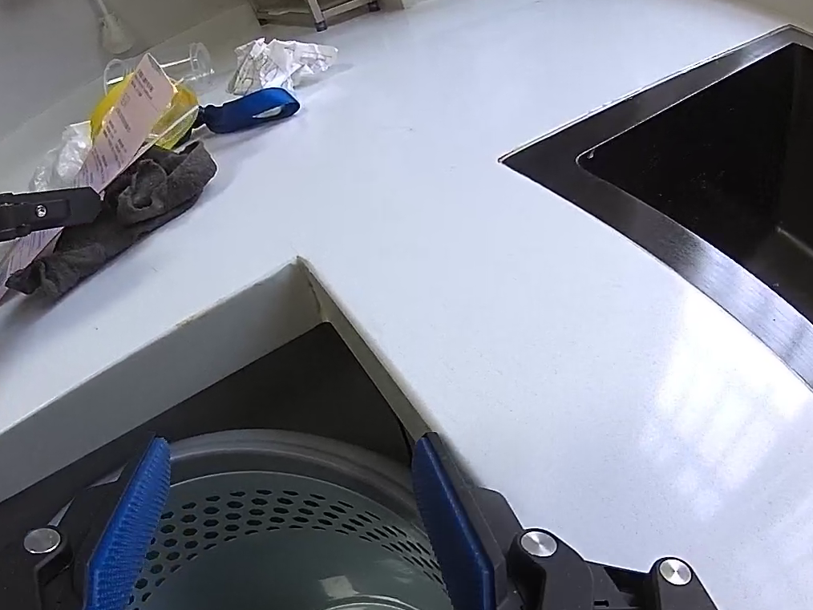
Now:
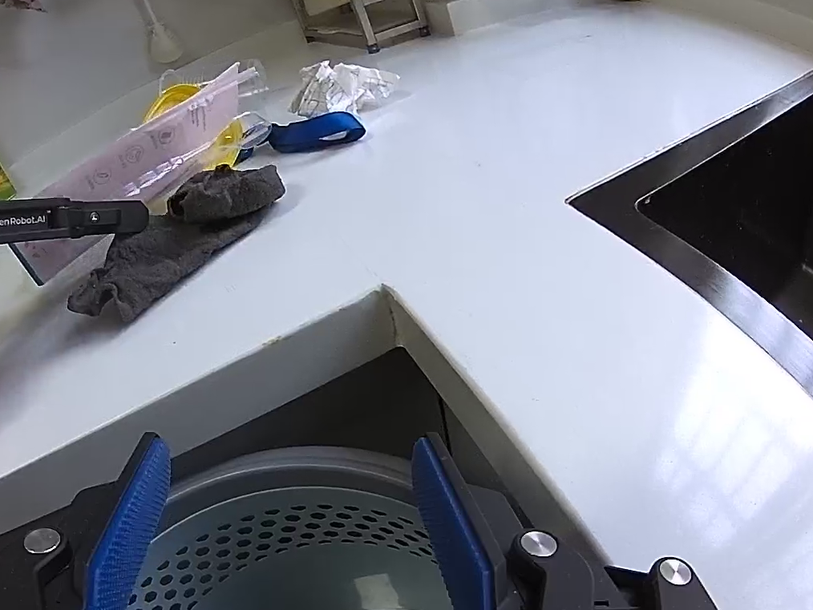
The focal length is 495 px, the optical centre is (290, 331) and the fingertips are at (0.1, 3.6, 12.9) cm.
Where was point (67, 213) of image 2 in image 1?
[11, 210]
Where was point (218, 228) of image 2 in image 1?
[147, 209]
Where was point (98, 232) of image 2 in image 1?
[45, 226]
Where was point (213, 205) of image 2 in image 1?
[143, 189]
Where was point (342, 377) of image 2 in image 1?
[268, 355]
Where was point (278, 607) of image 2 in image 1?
[238, 595]
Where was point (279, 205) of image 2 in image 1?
[212, 185]
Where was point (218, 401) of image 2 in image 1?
[140, 384]
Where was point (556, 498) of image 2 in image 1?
[467, 473]
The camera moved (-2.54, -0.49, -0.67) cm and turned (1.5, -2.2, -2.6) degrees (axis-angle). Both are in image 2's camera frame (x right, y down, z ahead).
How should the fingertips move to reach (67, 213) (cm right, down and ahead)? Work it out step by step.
Match in image 1: (11, 210)
Lens distortion: too large to triangulate
Estimated depth ~ 20.6 cm
Right of the camera ~ -10.2 cm
Down from the camera ~ -5.4 cm
Offset = (right, down, depth) - fingertips = (-10.2, -5.4, 20.6) - (0.1, 3.6, 12.9) = (-10.3, -9.0, 7.7) cm
Would the fingertips close on that exact spot? no
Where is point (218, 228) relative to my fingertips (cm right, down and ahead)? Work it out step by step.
Match in image 1: (147, 209)
Lens distortion: too large to triangulate
Estimated depth ~ 26.3 cm
Right of the camera = (x - centre x) * depth / focal length = (218 - 290) * 26.3 / 495 = -3.8 cm
Down from the camera = (y - centre y) * depth / focal length = (228 - 331) * 26.3 / 495 = -5.5 cm
Offset = (right, down, depth) - fingertips = (-3.8, -5.5, 26.3) - (0.1, 3.6, 12.9) = (-3.9, -9.1, 13.4) cm
Would the fingertips close on that exact spot? no
